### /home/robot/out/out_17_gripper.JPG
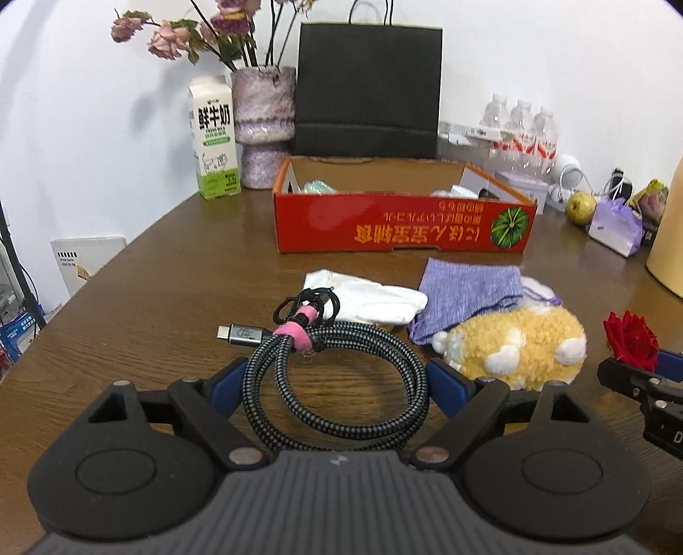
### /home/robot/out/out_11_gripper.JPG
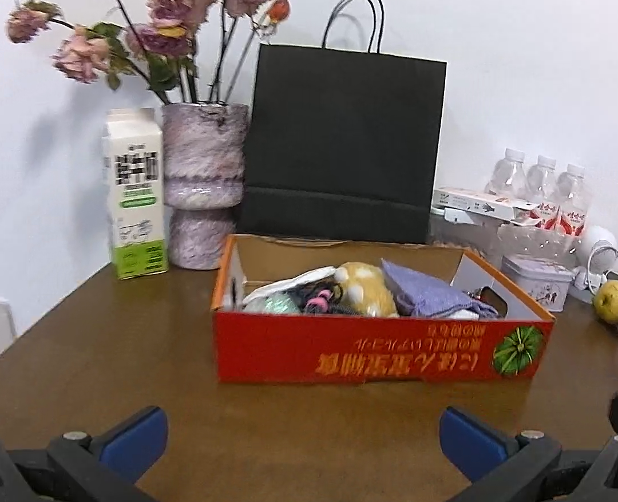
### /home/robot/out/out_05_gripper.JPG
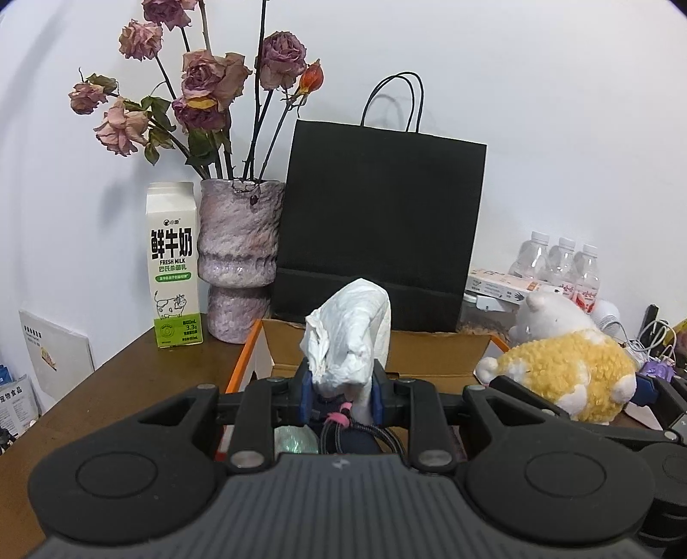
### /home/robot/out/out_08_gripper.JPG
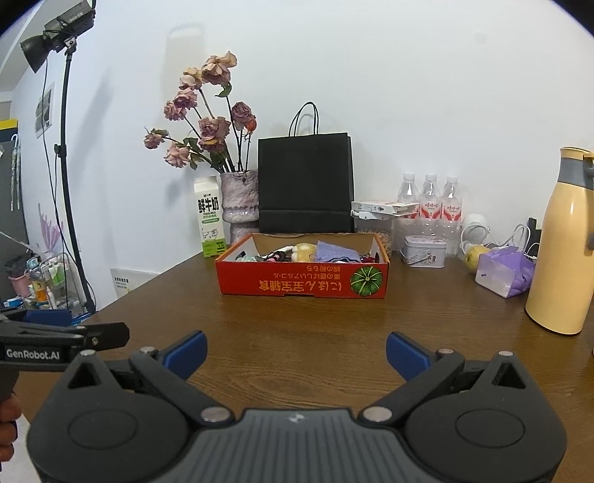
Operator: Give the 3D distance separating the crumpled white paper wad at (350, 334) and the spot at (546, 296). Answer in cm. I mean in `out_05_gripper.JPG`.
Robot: 16.1 centimetres
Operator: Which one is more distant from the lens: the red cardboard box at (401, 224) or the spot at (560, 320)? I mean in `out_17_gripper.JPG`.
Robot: the red cardboard box at (401, 224)
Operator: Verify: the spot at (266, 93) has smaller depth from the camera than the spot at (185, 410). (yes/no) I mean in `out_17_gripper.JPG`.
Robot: no
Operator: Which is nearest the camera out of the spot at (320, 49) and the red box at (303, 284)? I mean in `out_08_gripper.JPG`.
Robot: the red box at (303, 284)
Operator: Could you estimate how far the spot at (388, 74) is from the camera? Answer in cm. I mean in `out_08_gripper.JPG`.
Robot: 60.8 centimetres
